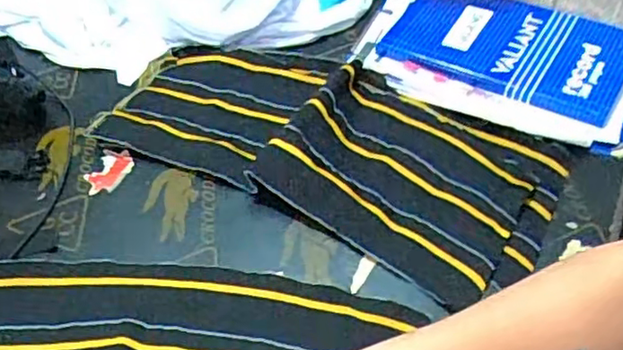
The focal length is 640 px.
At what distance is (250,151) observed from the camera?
28.84 inches

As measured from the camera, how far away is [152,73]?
2.777 ft

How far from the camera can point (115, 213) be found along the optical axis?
0.692 meters

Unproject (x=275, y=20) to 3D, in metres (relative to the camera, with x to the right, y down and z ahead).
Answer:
(-0.050, -0.206, 0.869)

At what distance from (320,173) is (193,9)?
0.313 meters

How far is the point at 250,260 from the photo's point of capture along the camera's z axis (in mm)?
640

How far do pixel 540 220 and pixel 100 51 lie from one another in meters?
0.599

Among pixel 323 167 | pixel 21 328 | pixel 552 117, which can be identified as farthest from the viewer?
pixel 552 117

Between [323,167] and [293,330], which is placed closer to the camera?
[293,330]

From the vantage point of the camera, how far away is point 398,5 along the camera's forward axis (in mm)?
955

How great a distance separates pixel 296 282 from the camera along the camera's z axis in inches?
24.67

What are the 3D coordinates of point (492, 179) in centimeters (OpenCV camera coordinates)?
(19.4, 0.5, 71.8)

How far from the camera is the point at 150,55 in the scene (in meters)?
0.875

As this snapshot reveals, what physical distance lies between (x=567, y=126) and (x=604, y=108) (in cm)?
5.4

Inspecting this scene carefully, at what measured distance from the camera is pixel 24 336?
1.871ft

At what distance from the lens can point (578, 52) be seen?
33.17 inches

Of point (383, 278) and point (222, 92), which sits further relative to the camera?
point (222, 92)

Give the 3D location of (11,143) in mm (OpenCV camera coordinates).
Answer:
(-367, -40, 753)

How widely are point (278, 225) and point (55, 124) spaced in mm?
330

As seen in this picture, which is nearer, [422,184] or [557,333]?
[557,333]

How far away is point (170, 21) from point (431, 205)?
1.420 feet

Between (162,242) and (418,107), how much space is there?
0.344 meters

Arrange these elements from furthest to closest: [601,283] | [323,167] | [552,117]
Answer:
[552,117] → [323,167] → [601,283]
